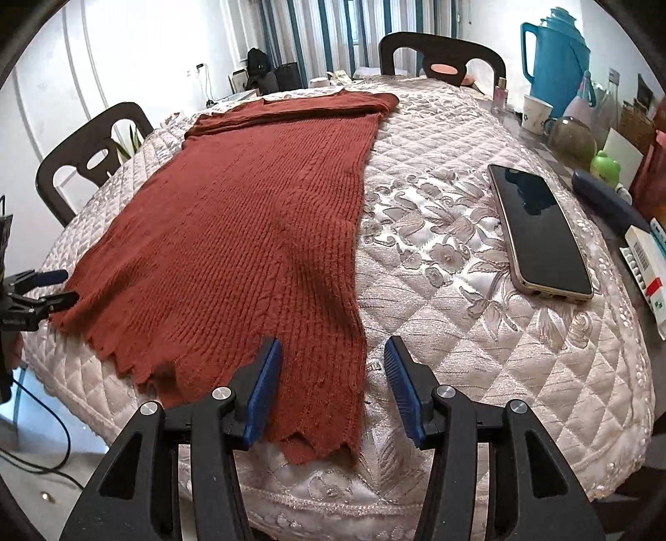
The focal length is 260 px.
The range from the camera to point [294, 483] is 8.7 cm.
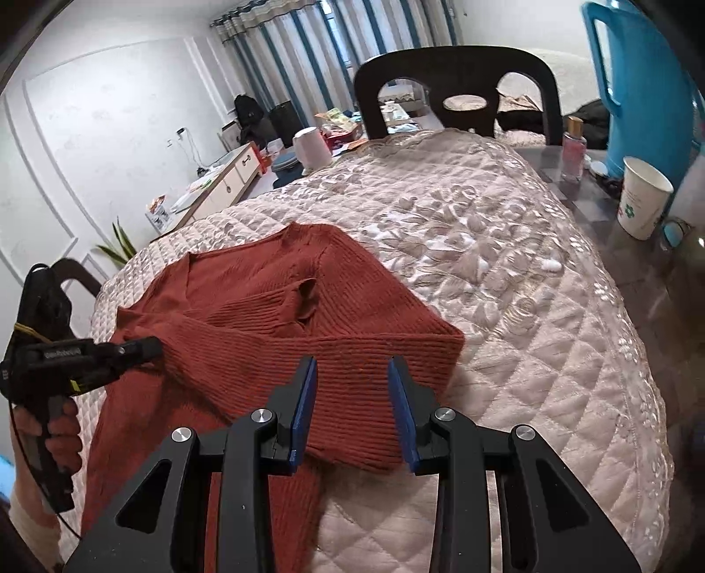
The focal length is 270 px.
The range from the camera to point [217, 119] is 243.4 cm.
